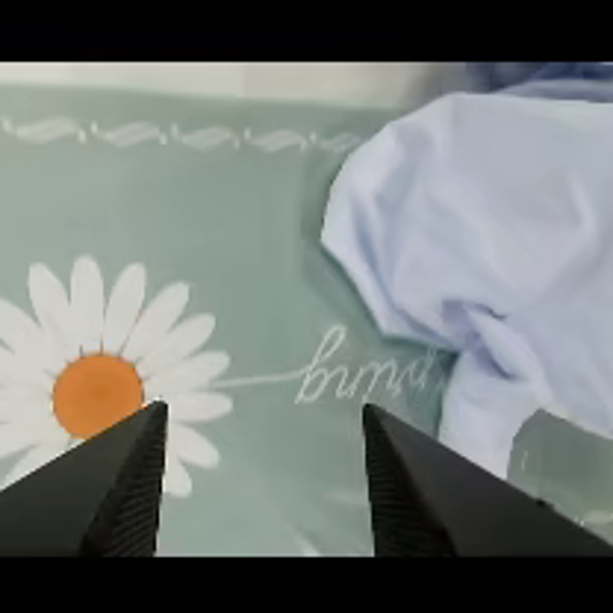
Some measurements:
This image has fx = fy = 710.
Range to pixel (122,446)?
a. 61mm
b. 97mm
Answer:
b. 97mm
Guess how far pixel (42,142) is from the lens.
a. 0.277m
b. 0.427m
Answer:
a. 0.277m
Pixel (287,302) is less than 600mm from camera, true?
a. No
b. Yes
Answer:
b. Yes
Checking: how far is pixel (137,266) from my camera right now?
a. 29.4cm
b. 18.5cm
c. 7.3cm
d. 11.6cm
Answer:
a. 29.4cm
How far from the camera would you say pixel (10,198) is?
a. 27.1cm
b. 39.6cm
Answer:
a. 27.1cm
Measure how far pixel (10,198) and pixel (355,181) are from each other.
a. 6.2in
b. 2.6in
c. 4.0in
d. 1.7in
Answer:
a. 6.2in
